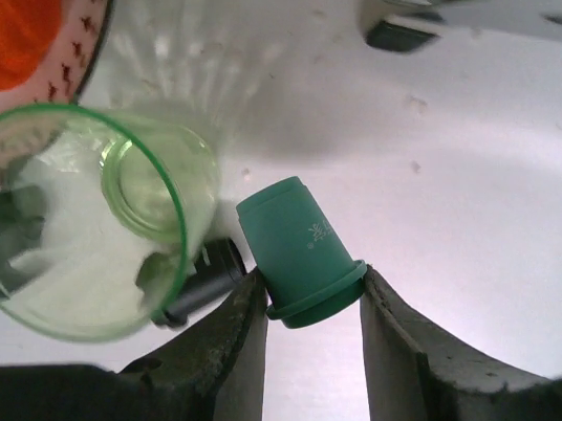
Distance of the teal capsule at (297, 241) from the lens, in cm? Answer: From where the picture was taken, the teal capsule at (297, 241) is about 12.8 cm away.
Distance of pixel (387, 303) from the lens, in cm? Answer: From where the picture was taken, pixel (387, 303) is about 10.5 cm away.
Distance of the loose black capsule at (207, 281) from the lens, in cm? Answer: From where the picture was taken, the loose black capsule at (207, 281) is about 17.6 cm away.
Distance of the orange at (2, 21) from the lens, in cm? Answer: From where the picture was taken, the orange at (2, 21) is about 14.0 cm away.
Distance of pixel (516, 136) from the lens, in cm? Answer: From where the picture was taken, pixel (516, 136) is about 16.7 cm away.
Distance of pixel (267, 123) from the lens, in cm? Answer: From where the picture was taken, pixel (267, 123) is about 17.7 cm away.
